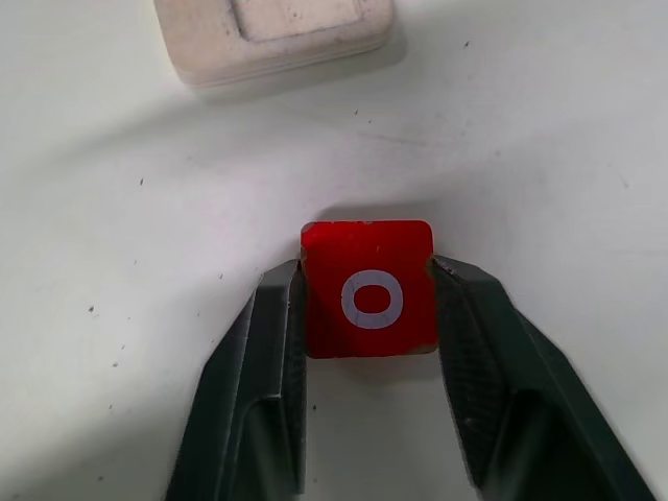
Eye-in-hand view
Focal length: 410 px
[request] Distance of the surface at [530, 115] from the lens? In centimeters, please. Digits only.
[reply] 12
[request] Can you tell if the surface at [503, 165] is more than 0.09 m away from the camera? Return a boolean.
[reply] True
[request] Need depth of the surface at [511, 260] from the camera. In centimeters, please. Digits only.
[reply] 12
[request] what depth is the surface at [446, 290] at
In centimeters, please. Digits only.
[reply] 9
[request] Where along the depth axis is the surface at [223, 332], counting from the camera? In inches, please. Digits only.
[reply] 4
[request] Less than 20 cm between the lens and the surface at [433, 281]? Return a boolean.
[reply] True
